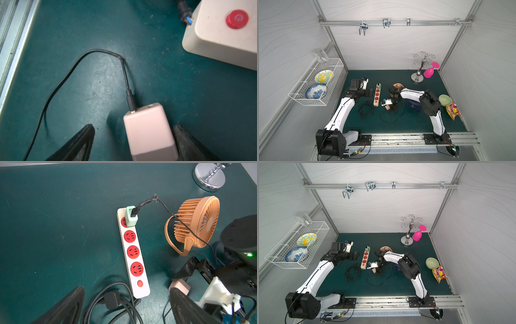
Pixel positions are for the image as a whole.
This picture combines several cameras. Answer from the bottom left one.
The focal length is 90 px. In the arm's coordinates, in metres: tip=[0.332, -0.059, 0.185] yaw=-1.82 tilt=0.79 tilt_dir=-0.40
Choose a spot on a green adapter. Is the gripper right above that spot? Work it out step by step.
Green adapter: at (130, 218)
Where the gripper would land: (119, 279)
Offset right in the image ≈ 0.022 m
Offset up in the image ≈ 0.141 m
Image right, in the arm's axes = (cos(yaw), sin(yaw)) = (cos(-1.82), sin(-1.82)) = (-0.247, -0.969)
Image up, in the arm's axes = (-sin(yaw), cos(yaw)) = (0.969, -0.247)
Move = offset right × image right + offset up × image up = 0.022 × (-0.247, -0.969) + 0.141 × (0.969, -0.247) = (0.131, -0.056) m
Goal = tip + move = (0.332, -0.059) + (0.131, -0.056) = (0.463, -0.115) m
Distance to move = √(0.131² + (-0.056)²) = 0.142 m
Lined up (within 0.02 m)? 0.142 ≥ 0.02, so no
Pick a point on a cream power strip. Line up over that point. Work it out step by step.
Cream power strip: at (133, 252)
Where the gripper would land: (119, 279)
Offset right in the image ≈ 0.039 m
Offset up in the image ≈ 0.068 m
Image right, in the arm's axes = (cos(yaw), sin(yaw)) = (cos(-1.82), sin(-1.82)) = (-0.247, -0.969)
Image up, in the arm's axes = (-sin(yaw), cos(yaw)) = (0.969, -0.247)
Move = offset right × image right + offset up × image up = 0.039 × (-0.247, -0.969) + 0.068 × (0.969, -0.247) = (0.056, -0.055) m
Goal = tip + move = (0.332, -0.059) + (0.056, -0.055) = (0.388, -0.114) m
Distance to move = √(0.056² + (-0.055)²) = 0.078 m
Lined up already (within 0.02 m)? 0.078 ≥ 0.02, so no
